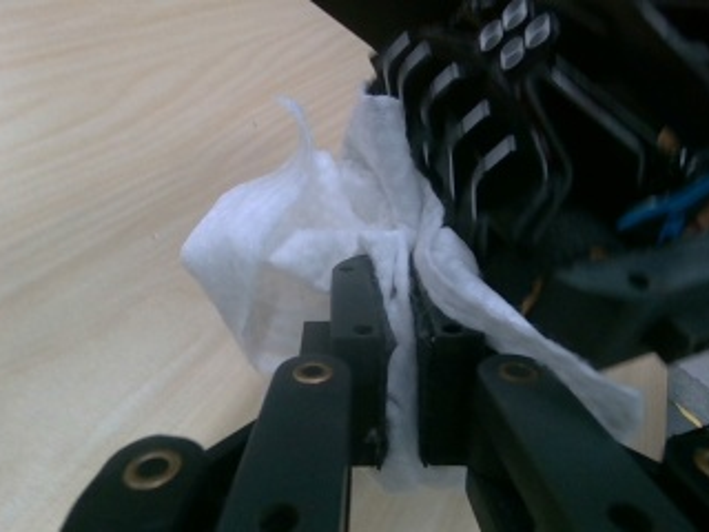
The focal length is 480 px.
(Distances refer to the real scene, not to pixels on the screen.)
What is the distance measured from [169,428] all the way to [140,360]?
0.03 m

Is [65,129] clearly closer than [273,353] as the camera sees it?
No

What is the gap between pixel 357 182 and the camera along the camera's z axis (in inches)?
5.02

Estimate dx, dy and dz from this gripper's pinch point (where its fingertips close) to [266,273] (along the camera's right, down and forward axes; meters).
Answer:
(-0.028, -0.006, 0.004)

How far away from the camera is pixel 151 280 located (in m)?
0.20

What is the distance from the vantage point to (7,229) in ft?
0.62

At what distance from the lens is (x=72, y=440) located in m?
0.16

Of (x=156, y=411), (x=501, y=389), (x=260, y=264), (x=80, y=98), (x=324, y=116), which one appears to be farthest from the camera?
(x=324, y=116)

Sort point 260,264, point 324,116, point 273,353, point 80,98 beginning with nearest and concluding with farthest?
point 260,264
point 273,353
point 80,98
point 324,116

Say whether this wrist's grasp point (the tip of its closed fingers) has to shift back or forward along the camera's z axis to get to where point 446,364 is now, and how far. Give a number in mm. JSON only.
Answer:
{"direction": "back", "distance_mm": 36}

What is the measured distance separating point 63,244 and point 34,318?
35 mm

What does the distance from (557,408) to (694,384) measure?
34.5 cm

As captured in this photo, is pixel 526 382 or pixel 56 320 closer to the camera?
pixel 526 382

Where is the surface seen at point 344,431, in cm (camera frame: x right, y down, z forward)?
(-0.1, 2.0, 5.9)

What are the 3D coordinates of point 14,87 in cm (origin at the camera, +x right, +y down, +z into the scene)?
(-16.8, -8.8, 23.2)

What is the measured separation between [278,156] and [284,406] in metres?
0.24

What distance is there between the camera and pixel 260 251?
11.6cm

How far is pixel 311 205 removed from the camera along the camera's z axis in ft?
0.40

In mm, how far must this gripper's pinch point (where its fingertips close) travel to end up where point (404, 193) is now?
26

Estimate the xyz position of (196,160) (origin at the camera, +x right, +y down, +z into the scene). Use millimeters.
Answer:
(-85, -56, 256)

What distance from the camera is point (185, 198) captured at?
23.8 cm

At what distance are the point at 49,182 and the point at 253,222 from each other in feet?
0.48

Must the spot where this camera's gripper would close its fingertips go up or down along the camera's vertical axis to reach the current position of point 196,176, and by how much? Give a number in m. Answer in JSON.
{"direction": "up", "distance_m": 0.054}

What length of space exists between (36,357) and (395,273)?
0.14 m

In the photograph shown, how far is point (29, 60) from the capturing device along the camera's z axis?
246 millimetres

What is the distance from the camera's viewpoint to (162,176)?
239 millimetres

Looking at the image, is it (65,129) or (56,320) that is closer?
(56,320)
